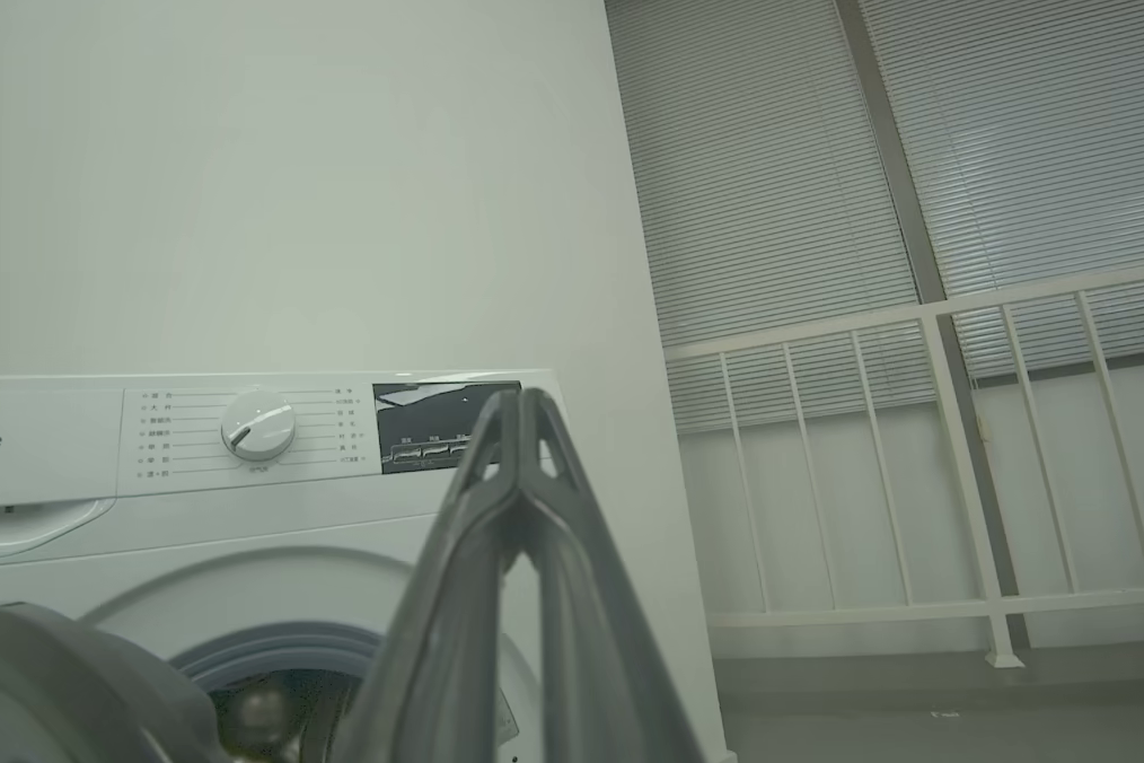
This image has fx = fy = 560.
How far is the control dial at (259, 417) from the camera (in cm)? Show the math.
Real size ≈ 5.6 cm
Edges: (253, 459), (263, 391)
Apparent size = √((263 - 253)² + (459 - 391)²) = 69 px
Depth = focal length · real size / apparent size = 560 · 5.6 / 69 = 45.4 cm
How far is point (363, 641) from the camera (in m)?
0.460
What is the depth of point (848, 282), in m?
1.735
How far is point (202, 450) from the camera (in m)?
0.442
